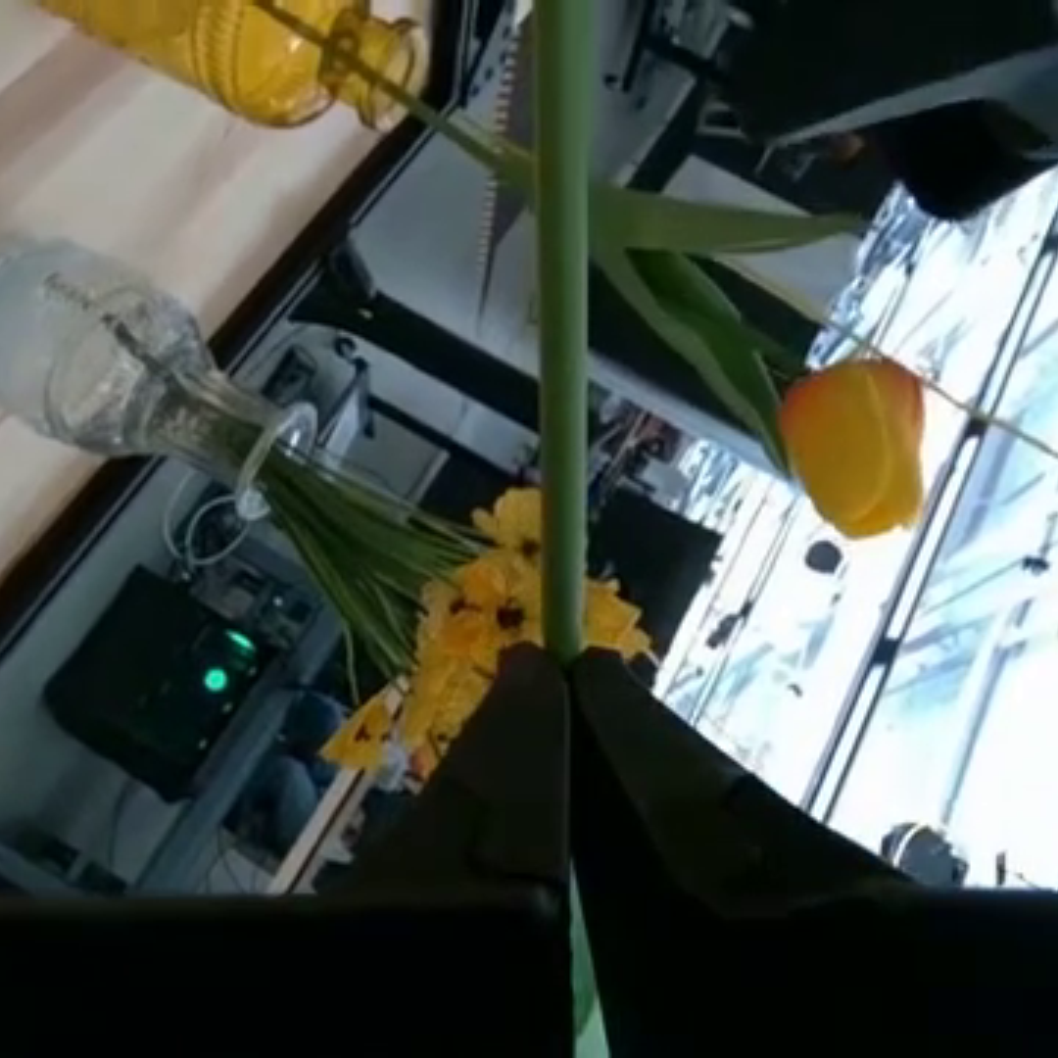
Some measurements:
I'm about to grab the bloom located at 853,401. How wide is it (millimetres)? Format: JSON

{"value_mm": 29}

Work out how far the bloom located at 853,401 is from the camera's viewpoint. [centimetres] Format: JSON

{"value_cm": 21.6}

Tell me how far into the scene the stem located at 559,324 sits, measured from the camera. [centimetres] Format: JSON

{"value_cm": 9.7}

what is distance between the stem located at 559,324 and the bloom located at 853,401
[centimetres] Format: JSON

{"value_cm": 14.3}

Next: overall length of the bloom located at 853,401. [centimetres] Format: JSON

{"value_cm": 4.0}

